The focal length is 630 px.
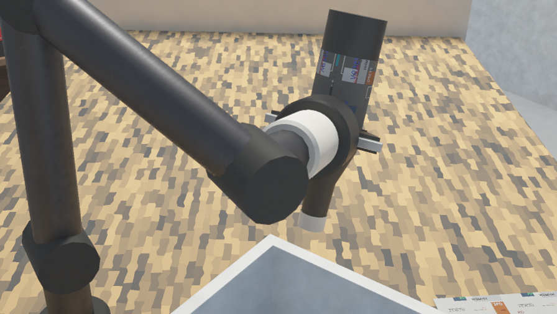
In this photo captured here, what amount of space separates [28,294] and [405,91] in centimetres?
74.2

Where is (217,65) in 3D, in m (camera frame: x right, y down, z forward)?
(-0.120, -0.178, 1.244)

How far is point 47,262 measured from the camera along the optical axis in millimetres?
519

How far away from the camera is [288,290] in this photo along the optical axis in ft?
1.301

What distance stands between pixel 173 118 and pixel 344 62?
24.7 cm

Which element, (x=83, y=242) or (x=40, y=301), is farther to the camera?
(x=40, y=301)

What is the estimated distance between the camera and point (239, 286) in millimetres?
370

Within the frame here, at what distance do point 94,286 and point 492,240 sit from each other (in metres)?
0.466

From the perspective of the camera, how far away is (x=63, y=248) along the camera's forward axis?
1.710 ft

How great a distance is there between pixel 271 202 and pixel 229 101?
0.689 meters

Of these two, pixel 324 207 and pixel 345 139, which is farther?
pixel 324 207

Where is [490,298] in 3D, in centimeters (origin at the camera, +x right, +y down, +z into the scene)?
(22.6, 15.0, 67.5)

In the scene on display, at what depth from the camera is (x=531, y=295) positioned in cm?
68.1

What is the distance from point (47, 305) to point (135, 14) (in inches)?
37.52

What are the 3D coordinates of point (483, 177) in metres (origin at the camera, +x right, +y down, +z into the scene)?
(0.289, 0.029, 0.895)

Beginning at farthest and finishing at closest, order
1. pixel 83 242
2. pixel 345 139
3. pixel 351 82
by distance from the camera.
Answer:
pixel 351 82 > pixel 345 139 > pixel 83 242

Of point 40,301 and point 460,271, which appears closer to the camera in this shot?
point 40,301

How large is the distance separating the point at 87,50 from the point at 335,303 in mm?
232

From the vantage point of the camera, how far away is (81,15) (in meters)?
0.428

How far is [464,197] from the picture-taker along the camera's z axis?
2.785 ft

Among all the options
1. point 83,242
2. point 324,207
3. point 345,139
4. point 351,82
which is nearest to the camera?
point 83,242

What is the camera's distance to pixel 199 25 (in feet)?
4.645

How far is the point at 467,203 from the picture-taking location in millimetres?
837
